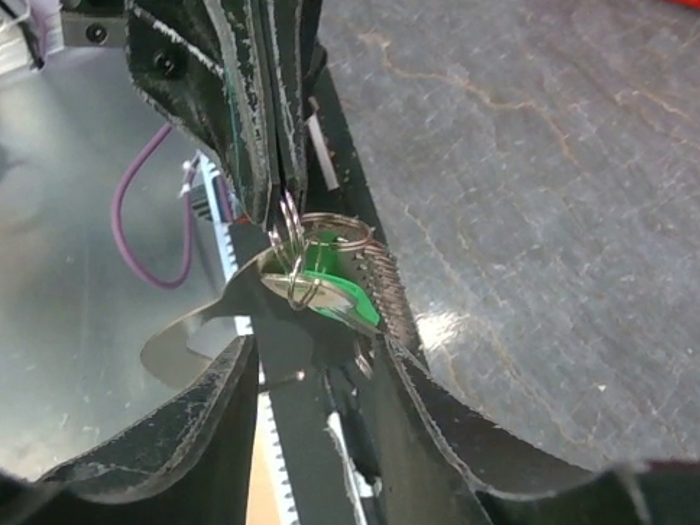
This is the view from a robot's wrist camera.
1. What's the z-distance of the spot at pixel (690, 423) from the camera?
478 millimeters
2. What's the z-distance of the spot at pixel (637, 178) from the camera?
551 millimeters
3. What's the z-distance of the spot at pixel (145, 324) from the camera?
586 millimeters
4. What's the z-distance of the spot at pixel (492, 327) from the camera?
529 millimeters
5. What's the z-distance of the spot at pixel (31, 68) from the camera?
729 millimeters
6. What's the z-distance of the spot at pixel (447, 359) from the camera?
527 millimeters
